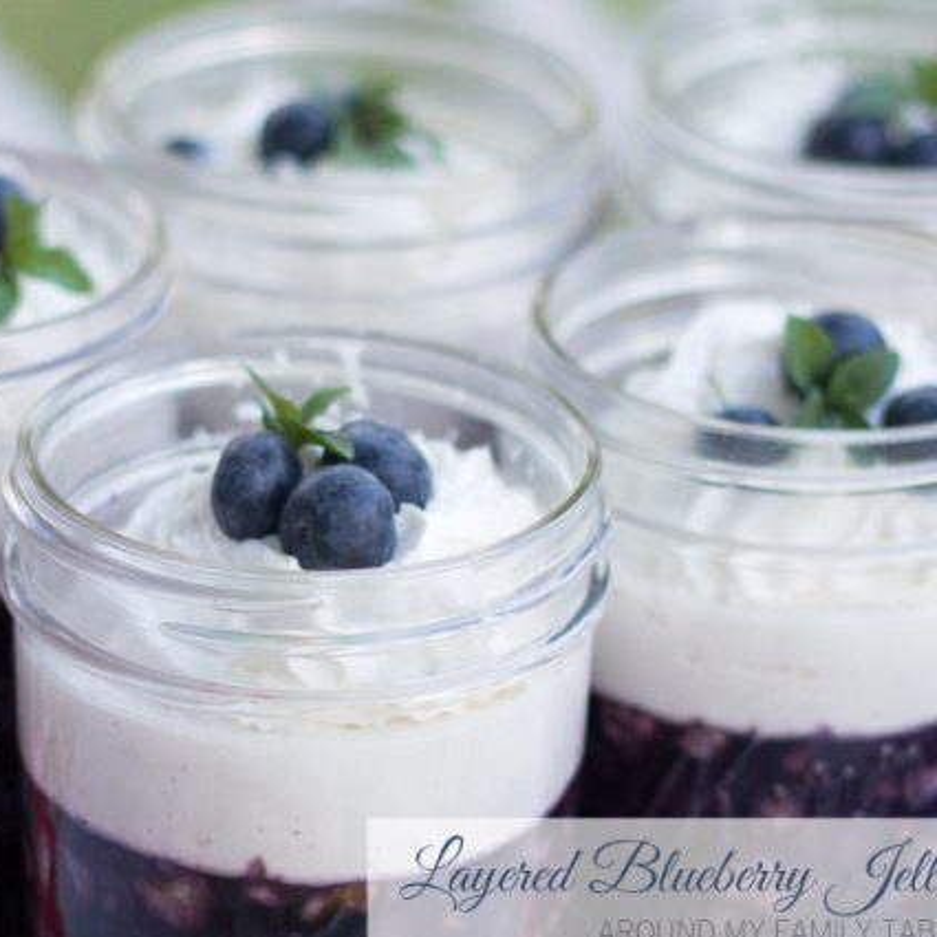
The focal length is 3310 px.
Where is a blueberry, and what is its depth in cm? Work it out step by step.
Pixel: (340, 521)
Edge pixels: (281, 523), (393, 519)
Size in the image = √((393 − 281)² + (523 − 519)²) = 112 px
Actual size ≈ 1.3 cm
Distance = focal length × actual size ÷ size in the image = 3310 × 1.3 ÷ 112 = 38.4 cm
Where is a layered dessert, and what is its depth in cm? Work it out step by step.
Pixel: (353, 166)
Edge pixels: (80, 126), (596, 206)
Size in the image = √((596 − 80)² + (206 − 126)²) = 522 px
Actual size ≈ 8.0 cm
Distance = focal length × actual size ÷ size in the image = 3310 × 8.0 ÷ 522 = 50.7 cm
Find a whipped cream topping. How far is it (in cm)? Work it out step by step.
Pixel: (294, 735)
Edge pixels: (29, 770), (589, 655)
Size in the image = √((589 − 29)² + (770 − 655)²) = 572 px
Actual size ≈ 6.6 cm
Distance = focal length × actual size ÷ size in the image = 3310 × 6.6 ÷ 572 = 38.2 cm
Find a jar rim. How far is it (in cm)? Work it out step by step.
Pixel: (217, 576)
Edge pixels: (5, 479), (596, 483)
Size in the image = √((596 − 5)² + (483 − 479)²) = 591 px
Actual size ≈ 6.9 cm
Distance = focal length × actual size ÷ size in the image = 3310 × 6.9 ÷ 591 = 38.6 cm
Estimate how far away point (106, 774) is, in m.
0.38
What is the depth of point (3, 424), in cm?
42.3
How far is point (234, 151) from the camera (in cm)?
52.4
